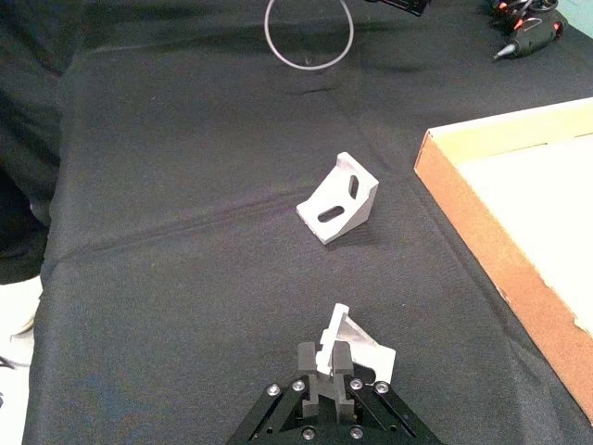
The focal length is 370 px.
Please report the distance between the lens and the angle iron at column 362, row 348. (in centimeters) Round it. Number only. 17
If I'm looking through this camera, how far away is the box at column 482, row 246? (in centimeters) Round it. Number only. 24
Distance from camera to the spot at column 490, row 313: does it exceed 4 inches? Yes.
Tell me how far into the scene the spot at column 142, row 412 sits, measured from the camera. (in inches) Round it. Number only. 7
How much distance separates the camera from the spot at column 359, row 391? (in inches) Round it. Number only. 5
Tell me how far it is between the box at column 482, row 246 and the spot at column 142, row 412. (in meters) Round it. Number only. 0.22
